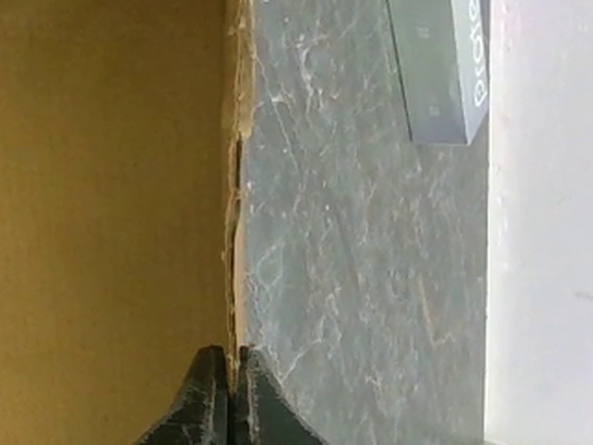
Q: Depth check: which is nearer the camera, the surface at (350,362) or the surface at (108,235)? Use a full sentence.
A: Of the surface at (350,362) and the surface at (108,235), the shallower in depth is the surface at (108,235).
Q: Depth check: which is nearer the camera, the surface at (503,52) or the surface at (34,178)? Use a full sentence.
A: Of the surface at (503,52) and the surface at (34,178), the shallower in depth is the surface at (34,178).
Q: Depth check: which is nearer the camera, the surface at (433,80) or the surface at (584,294)? Use a full sentence.
A: Of the surface at (433,80) and the surface at (584,294), the shallower in depth is the surface at (433,80).
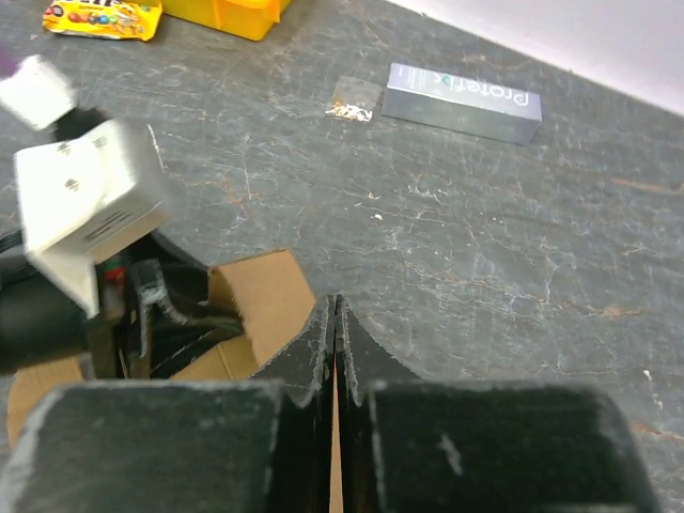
Q: Depth check: which is nearer the camera, the surface at (278,343) or the surface at (242,418)? Use a full sentence.
A: Of the surface at (278,343) and the surface at (242,418), the shallower in depth is the surface at (242,418).
Q: Depth check: which is nearer the camera, the surface at (403,95) or the surface at (39,306)? Use a full sentence.
A: Of the surface at (403,95) and the surface at (39,306), the shallower in depth is the surface at (39,306).
Q: Depth check: which is nearer the camera, the surface at (557,142) or the surface at (63,120)? Use a full sentence.
A: Of the surface at (557,142) and the surface at (63,120), the shallower in depth is the surface at (63,120).
